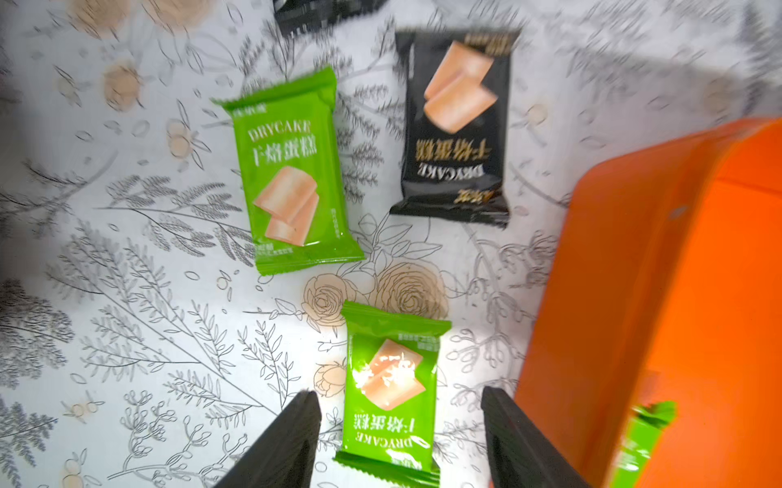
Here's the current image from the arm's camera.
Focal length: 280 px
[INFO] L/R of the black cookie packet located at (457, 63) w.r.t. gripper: Right.
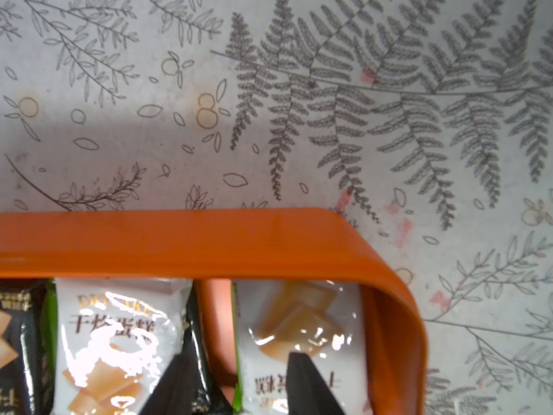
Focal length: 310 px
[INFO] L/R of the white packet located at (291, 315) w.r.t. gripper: Right.
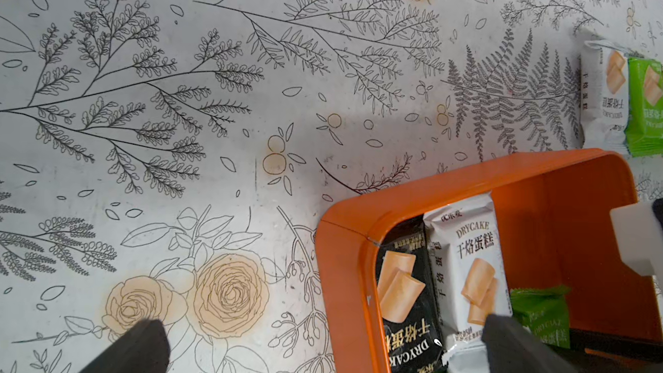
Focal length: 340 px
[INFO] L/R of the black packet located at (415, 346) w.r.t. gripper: Right.
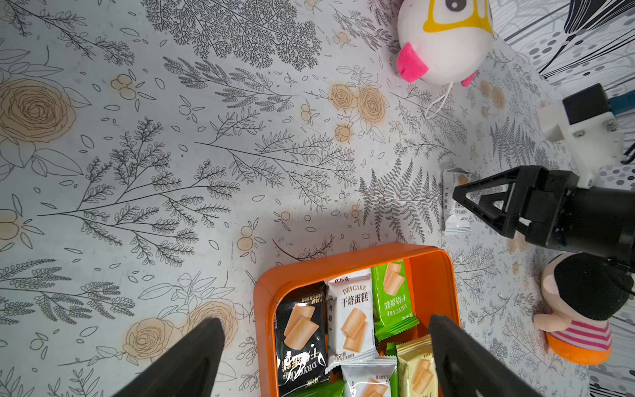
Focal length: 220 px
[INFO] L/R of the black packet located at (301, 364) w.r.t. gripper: Left.
